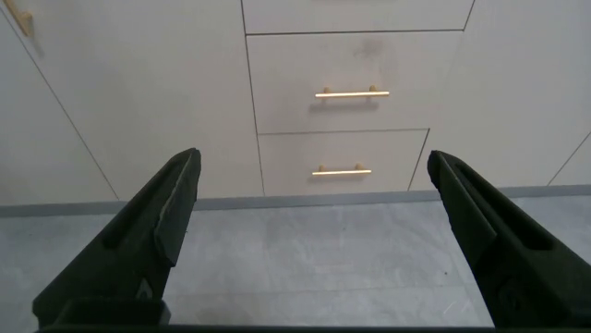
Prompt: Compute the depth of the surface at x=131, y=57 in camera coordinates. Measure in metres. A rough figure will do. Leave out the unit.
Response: 0.57

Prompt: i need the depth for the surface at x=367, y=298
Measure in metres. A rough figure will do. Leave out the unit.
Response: 0.68

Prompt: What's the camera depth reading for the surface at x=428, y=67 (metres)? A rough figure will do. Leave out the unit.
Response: 0.60

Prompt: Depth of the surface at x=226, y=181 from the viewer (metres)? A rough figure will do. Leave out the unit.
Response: 0.81

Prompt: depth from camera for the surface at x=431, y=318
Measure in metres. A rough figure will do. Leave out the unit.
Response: 0.64

